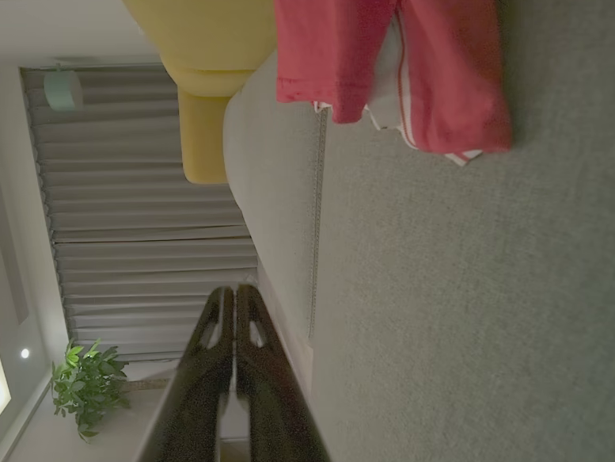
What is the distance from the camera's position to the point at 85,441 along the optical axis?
2.821 meters

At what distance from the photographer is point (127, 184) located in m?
3.475

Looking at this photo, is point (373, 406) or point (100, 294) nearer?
point (373, 406)

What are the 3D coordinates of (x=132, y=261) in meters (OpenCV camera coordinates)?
(-1.735, 0.297, 3.660)

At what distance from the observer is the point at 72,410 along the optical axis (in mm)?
2867

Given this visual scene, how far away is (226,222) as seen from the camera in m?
3.795

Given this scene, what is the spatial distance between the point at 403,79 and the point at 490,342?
119 mm

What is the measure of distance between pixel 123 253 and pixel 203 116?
69.82 inches

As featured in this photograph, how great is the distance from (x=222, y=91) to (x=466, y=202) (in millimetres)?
2075

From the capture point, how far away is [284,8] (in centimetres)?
23.0

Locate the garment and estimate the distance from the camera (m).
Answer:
[396, 46], 0.191 m

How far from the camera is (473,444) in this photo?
0.574 feet

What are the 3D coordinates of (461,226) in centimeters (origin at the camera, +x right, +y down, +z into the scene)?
(6.5, -0.1, 18.5)

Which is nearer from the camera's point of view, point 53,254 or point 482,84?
point 482,84

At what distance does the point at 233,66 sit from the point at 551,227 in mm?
1382

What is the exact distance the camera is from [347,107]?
18.7 cm

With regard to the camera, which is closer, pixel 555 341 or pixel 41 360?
pixel 555 341

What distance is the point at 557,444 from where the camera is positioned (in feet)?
0.460
